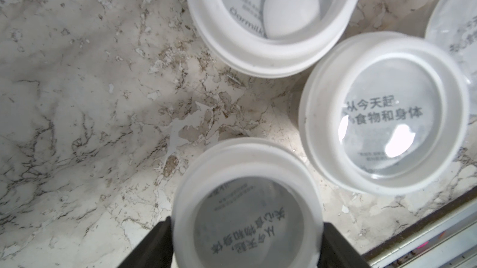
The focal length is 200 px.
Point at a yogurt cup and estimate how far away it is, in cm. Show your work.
Location: (383, 115)
Edge pixels: (300, 101), (466, 125)
Size in pixels = sqrt((466 - 300)^2 + (125 - 101)^2) = 168 px
Actual size ≈ 6.8 cm
Depth = focal length * actual size / size in pixels = 200 * 6.8 / 168 = 8.1 cm
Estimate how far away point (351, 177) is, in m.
0.086
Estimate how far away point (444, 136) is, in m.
0.087
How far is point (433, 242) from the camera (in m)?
0.184
